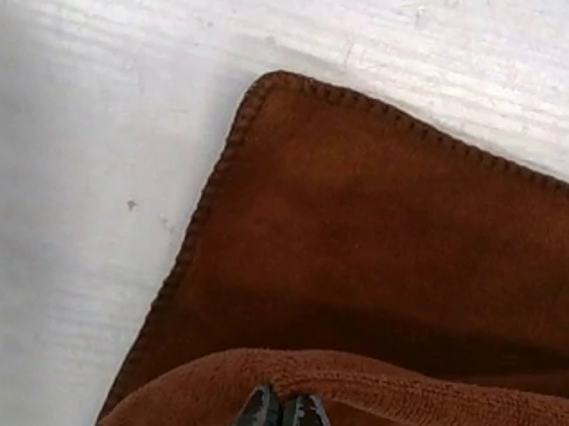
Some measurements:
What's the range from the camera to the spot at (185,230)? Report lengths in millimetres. 219 millimetres.
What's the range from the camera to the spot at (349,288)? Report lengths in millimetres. 223 millimetres.
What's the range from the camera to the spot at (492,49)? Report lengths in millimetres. 216 millimetres.
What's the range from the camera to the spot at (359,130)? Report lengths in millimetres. 214 millimetres.
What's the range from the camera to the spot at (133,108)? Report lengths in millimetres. 213 millimetres.
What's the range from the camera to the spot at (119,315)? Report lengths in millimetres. 222 millimetres.
